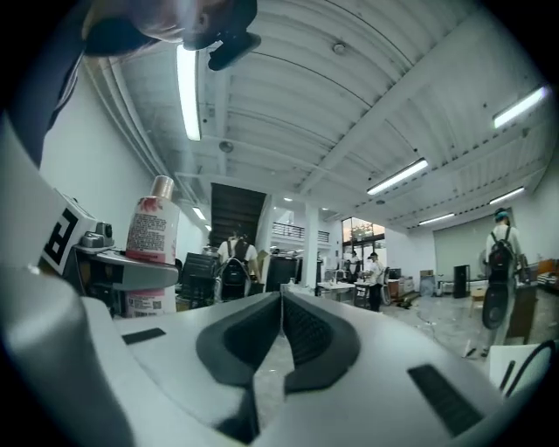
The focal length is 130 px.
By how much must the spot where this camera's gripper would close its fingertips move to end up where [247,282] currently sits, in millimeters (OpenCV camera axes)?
(-354, 537, 1223)

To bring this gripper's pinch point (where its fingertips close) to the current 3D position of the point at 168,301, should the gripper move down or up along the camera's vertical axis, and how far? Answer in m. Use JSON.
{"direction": "down", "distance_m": 0.047}

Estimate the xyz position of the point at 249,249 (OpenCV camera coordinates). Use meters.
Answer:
(-0.384, 0.265, 1.547)

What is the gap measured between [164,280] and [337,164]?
2712mm

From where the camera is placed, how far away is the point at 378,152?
1.744 meters

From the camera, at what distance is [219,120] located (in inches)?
52.32

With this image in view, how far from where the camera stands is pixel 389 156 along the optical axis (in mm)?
1755

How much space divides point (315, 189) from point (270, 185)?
1.112 m

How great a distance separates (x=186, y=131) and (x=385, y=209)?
5.069 meters

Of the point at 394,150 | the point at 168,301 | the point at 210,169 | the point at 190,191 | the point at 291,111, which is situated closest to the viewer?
the point at 168,301

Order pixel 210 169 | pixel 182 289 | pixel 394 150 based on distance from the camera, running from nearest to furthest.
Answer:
pixel 394 150 < pixel 182 289 < pixel 210 169

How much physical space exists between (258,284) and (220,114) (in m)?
2.116

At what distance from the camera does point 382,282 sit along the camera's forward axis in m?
2.782

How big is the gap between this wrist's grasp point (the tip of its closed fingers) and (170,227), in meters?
0.162

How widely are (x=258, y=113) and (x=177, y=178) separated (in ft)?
7.211

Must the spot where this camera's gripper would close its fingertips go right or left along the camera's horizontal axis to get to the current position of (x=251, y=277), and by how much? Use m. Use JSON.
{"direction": "left", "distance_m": 0.355}

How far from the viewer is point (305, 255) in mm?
2862

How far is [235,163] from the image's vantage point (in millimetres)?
2441

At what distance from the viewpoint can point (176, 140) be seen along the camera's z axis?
173.6 cm

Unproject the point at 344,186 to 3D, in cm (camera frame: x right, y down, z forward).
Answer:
(147.1, -95.4, 284.3)

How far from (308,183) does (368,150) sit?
1275 millimetres

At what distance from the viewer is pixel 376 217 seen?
13.301ft

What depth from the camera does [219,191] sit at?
308.4 centimetres

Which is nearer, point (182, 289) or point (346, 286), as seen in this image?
point (182, 289)

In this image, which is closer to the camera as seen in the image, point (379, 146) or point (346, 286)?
point (379, 146)

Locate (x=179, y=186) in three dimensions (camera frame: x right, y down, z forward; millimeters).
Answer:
(-2630, -1056, 2840)
